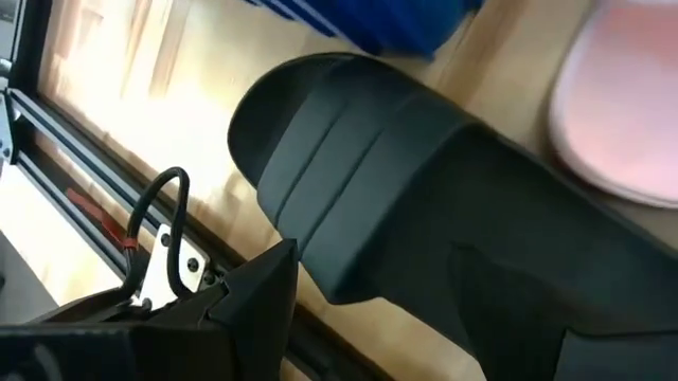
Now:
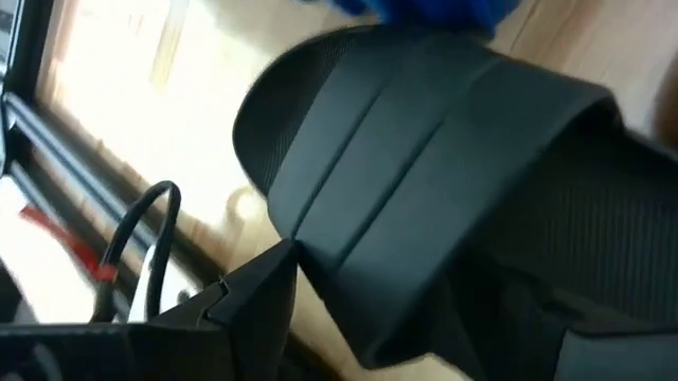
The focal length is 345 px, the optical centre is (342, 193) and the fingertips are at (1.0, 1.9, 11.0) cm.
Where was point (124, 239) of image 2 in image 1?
[140, 218]
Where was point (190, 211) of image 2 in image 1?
[193, 193]
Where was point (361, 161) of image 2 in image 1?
[323, 167]
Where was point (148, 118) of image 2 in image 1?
[152, 113]
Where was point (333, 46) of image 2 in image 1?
[312, 68]
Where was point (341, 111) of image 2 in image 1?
[312, 126]
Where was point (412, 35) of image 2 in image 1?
[368, 67]
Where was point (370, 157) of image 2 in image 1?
[329, 163]
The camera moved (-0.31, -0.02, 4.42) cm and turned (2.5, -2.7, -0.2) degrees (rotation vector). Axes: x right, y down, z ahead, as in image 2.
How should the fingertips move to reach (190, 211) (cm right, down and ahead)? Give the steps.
Same point in image 1: (193, 193)
Lens distortion: small
Corrected for the turn = (193, 193) rotated by (-2.5, 2.7, 0.2) degrees = (212, 207)
Shift in x = 212 - 190 = 22 px
Pixels from centre = 212 - 342 = -130 px
Depth = (focal length * move right - pixels from centre * move ahead) / shift = (345 * (-0.31) - (-130) * 4.42) / 22 = (-106.95 - (-574.6)) / 22 = 467.65 / 22 = 21.3 cm
Right of the camera = (x - centre x) * depth / focal length = (190 - 342) * 21.3 / 345 = -9.4 cm
Down from the camera = (y - centre y) * depth / focal length = (211 - 193) * 21.3 / 345 = 1.1 cm
From the fingertips = (right, down, depth) - fingertips = (-9.4, 1.1, 21.3) - (1.0, 1.9, 11.0) = (-10.4, -0.8, 10.3) cm
Between the fingers? no
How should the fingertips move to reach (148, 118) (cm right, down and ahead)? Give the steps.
Same point in image 1: (152, 113)
Lens distortion: small
Corrected for the turn = (152, 113) rotated by (-2.5, 2.7, 0.2) degrees = (174, 130)
Shift in x = 174 - 148 = 26 px
Pixels from centre = 174 - 342 = -168 px
Depth = (focal length * move right - pixels from centre * move ahead) / shift = (345 * (-0.31) - (-168) * 4.42) / 26 = (-106.95 - (-742.56)) / 26 = 635.61 / 26 = 24.4 cm
Right of the camera = (x - centre x) * depth / focal length = (148 - 342) * 24.4 / 345 = -13.7 cm
Down from the camera = (y - centre y) * depth / focal length = (118 - 193) * 24.4 / 345 = -5.3 cm
From the fingertips = (right, down, depth) - fingertips = (-13.7, -5.3, 24.4) - (1.0, 1.9, 11.0) = (-14.7, -7.2, 13.4) cm
Between the fingers? no
